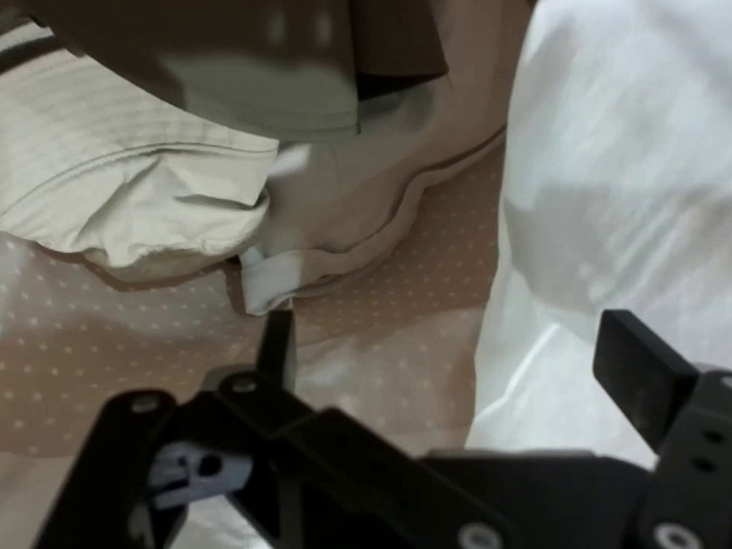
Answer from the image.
[request] distance from camera to the green hat at [264, 69]? (in cm)
[reply] ~25.8 centimeters
[request] In this image, which is closer: the beige cloth hat at [120, 191] or pixel [149, 292]?
[reply] the beige cloth hat at [120, 191]
[request] Check the photo: how much farther is pixel [8, 255] than pixel [311, 44]? (in cm)
[reply] ~6.9 centimeters
[request] Say the depth of pixel [210, 442]. (in cm)
[reply] ~11.0 centimeters
[request] Distance from camera to pixel [313, 310]: does it exceed 19 centimeters? (yes/no)
[reply] yes
